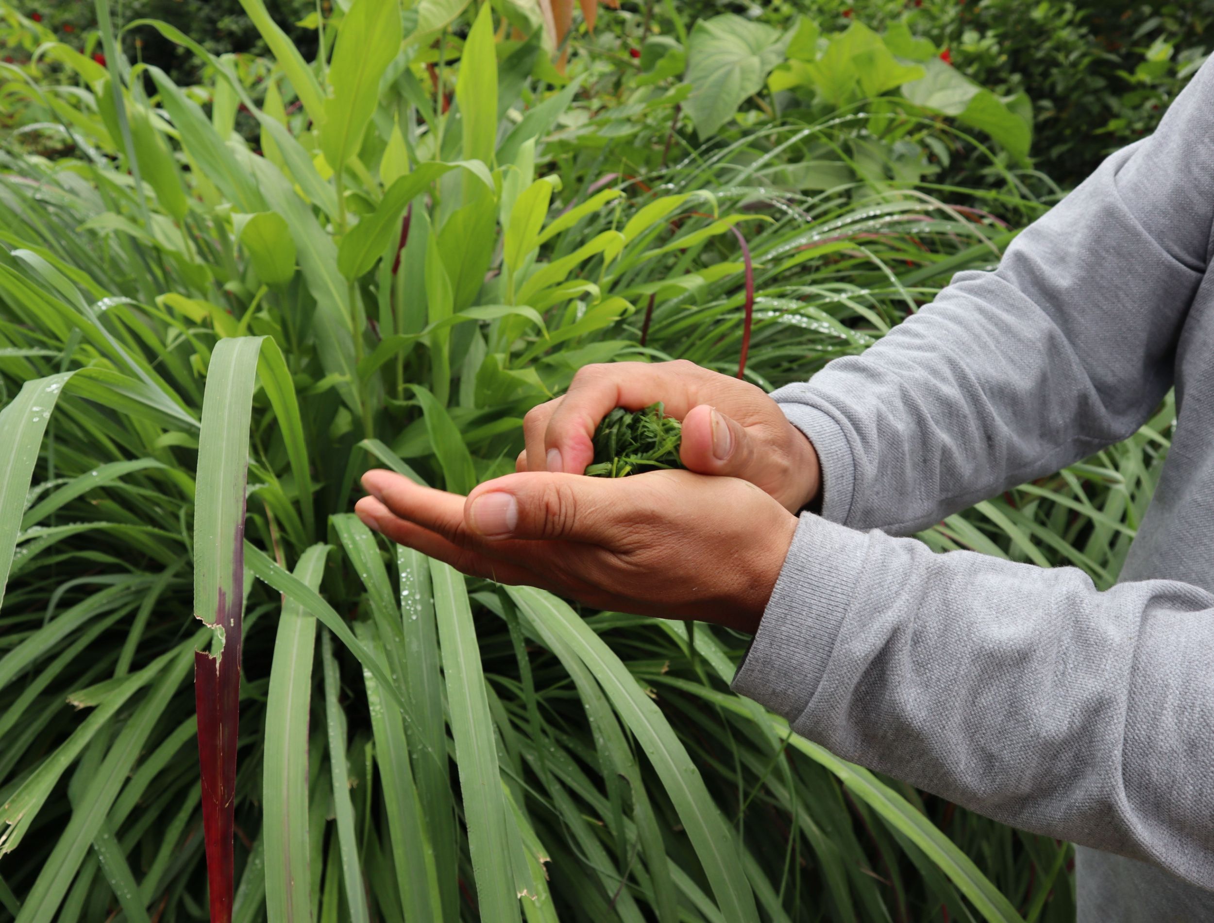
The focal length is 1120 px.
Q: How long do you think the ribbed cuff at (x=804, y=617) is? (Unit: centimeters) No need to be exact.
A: 8 centimeters
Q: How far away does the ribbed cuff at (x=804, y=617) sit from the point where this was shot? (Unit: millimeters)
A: 469 millimeters
